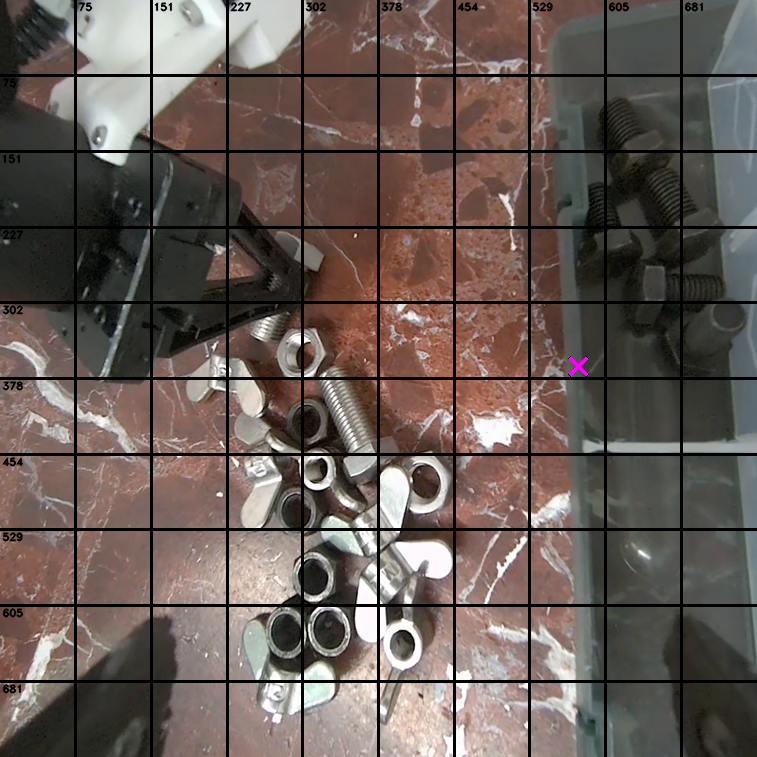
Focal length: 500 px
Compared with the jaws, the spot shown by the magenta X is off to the right.
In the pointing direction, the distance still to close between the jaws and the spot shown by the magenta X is 90 mm.
